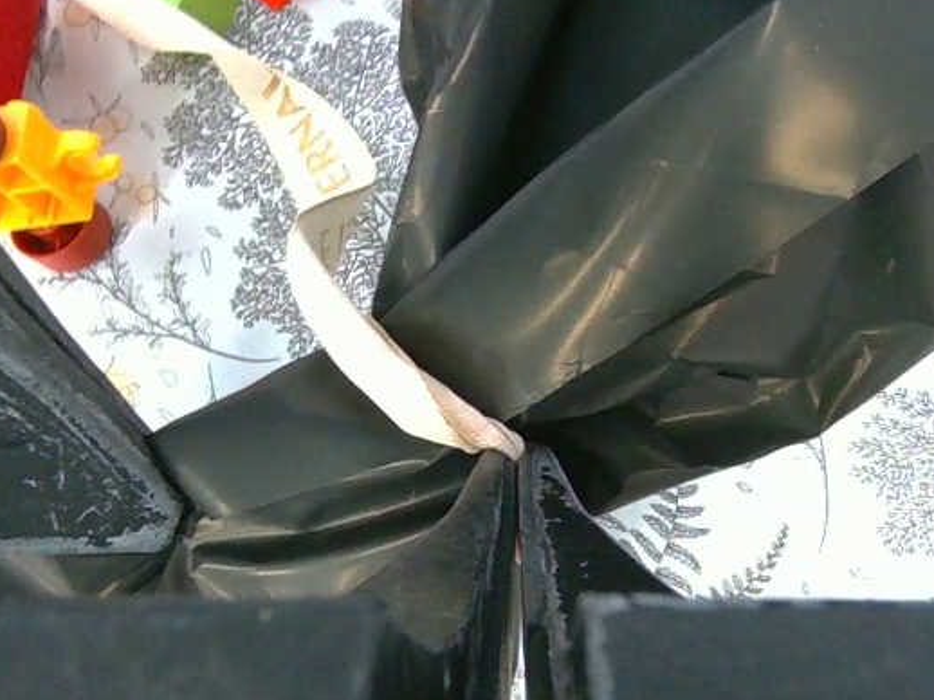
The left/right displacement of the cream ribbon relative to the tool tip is 0.4 in left.
